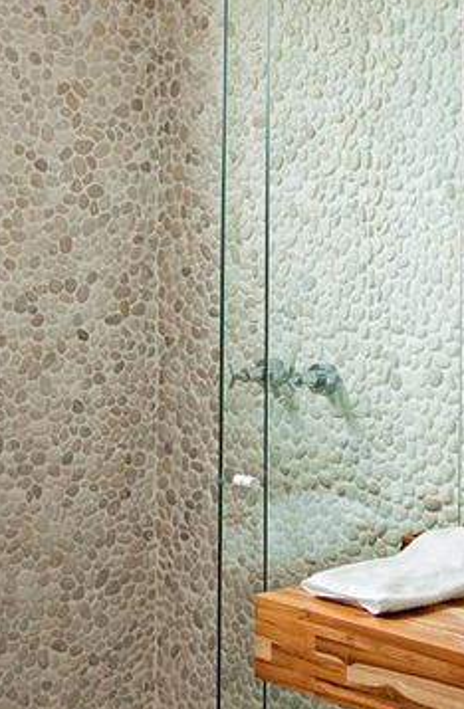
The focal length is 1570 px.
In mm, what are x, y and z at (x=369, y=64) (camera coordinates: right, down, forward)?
(252, -533, 2844)

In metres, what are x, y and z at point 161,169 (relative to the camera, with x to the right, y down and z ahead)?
(-0.17, -0.46, 3.90)

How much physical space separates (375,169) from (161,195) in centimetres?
109

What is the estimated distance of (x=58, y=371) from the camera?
3.72m

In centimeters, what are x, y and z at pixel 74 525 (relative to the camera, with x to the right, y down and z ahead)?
(-37, 41, 378)

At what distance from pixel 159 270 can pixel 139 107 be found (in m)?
0.40

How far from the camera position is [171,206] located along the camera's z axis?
3.87 m

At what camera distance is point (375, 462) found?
2.93 metres

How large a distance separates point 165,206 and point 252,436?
4.19ft

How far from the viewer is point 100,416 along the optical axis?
3.81 metres

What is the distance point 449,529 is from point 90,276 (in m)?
1.29

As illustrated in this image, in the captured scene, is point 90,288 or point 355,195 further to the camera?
point 90,288

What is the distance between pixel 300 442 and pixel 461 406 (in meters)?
0.43

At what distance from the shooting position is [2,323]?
362 centimetres

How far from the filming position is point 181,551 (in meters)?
3.87

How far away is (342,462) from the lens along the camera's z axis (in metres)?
2.87

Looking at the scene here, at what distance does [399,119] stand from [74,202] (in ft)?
3.44

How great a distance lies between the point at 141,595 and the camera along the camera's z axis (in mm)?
3933

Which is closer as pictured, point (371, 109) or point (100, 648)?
point (371, 109)

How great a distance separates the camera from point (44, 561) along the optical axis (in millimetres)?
3735

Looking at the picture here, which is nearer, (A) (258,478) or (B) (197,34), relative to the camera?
(A) (258,478)
